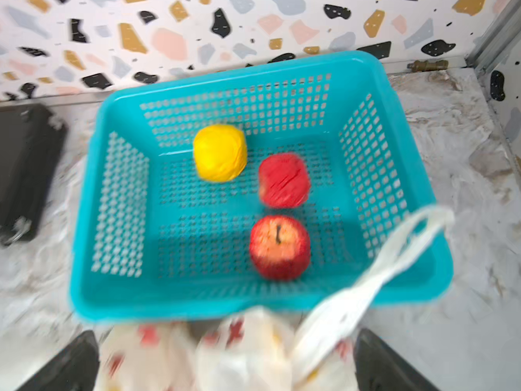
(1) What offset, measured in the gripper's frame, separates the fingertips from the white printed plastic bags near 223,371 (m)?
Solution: Left: 0.003 metres / down: 0.096 metres / forward: 0.049 metres
